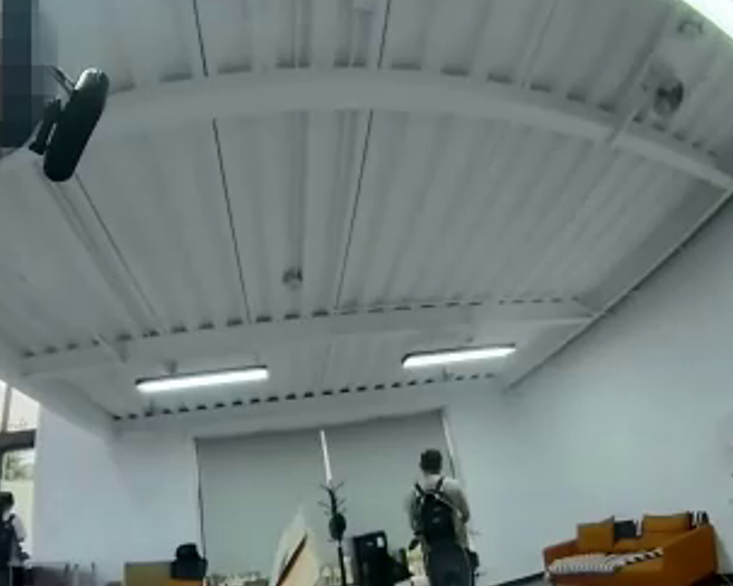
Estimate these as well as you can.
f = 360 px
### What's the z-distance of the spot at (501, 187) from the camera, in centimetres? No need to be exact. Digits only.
241

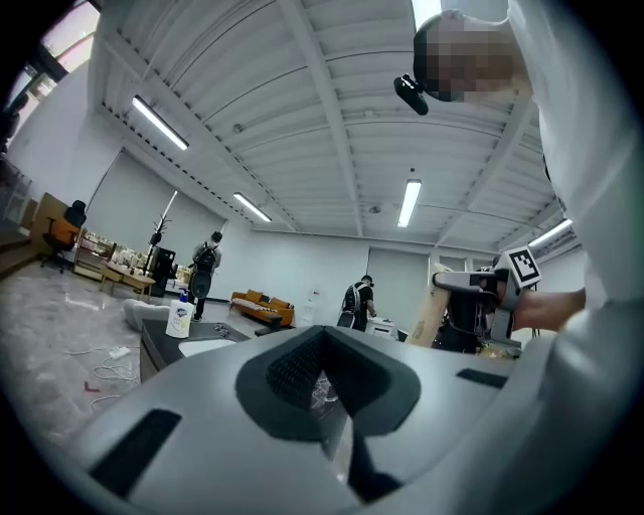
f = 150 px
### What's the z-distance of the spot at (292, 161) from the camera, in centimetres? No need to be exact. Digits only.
216

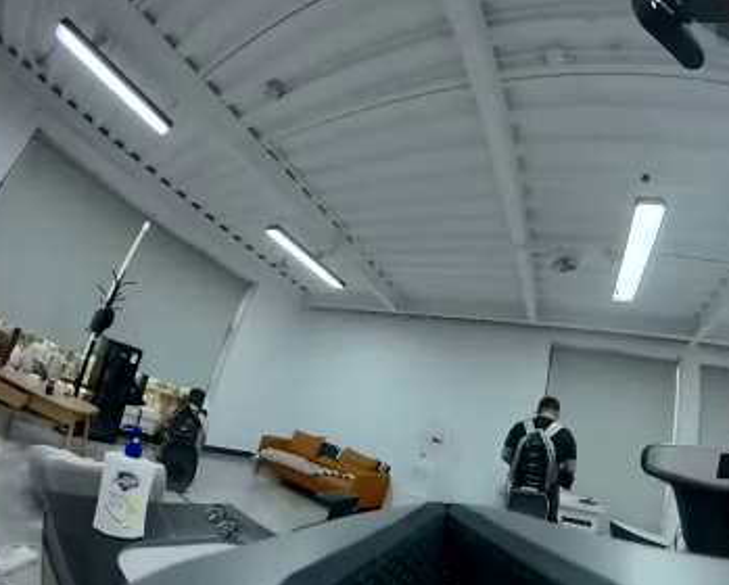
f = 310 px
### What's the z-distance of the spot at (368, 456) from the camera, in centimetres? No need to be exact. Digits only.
369

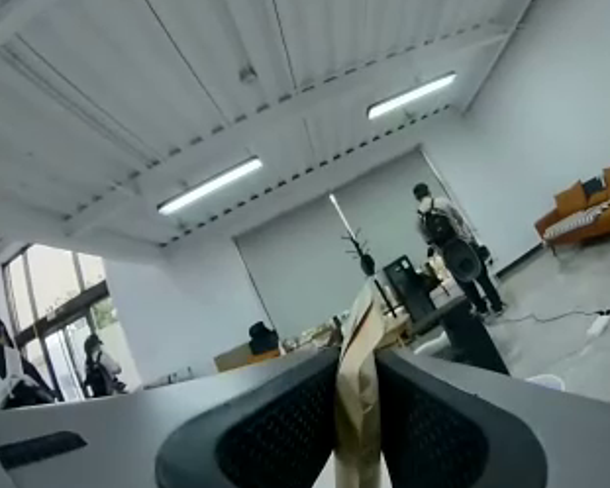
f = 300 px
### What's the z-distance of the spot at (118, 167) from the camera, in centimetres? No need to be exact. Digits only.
261

